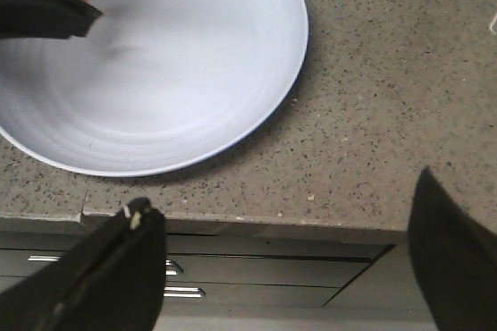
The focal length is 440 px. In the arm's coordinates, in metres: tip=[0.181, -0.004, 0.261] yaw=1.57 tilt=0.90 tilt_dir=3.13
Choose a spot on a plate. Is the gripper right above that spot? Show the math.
Plate: at (193, 54)
Going straight down, the gripper lands at: (285, 305)
Gap right in the image ≈ -0.064 m
Gap up in the image ≈ 0.171 m
Image right, in the arm's axes = (cos(yaw), sin(yaw)) = (cos(1.57), sin(1.57)) = (0.001, 1.000)
Image up, in the arm's axes = (-sin(yaw), cos(yaw)) = (-1.000, 0.001)
Move = gap right × image right + gap up × image up = -0.064 × (0.001, 1.000) + 0.171 × (-1.000, 0.001) = (-0.171, -0.064) m
Goal = tip + move = (0.181, -0.004) + (-0.171, -0.064) = (0.010, -0.068) m
Length of the move = √((-0.171)² + (-0.064)²) = 0.183 m
Lined up (within 0.02 m)? 0.183 ≥ 0.02, so no
